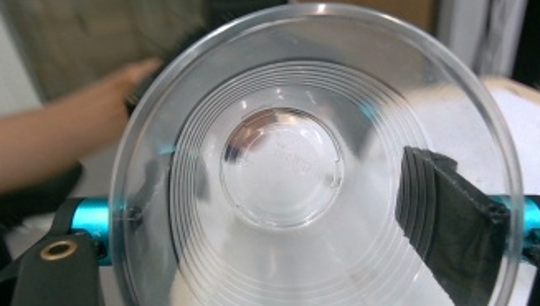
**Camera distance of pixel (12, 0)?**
82.1in

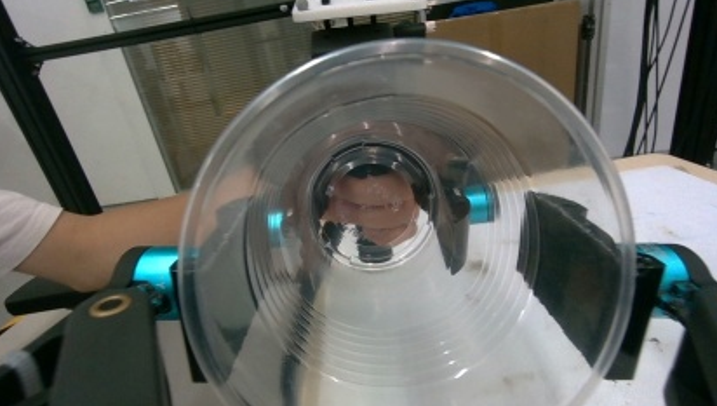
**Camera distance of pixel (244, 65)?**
93.4in

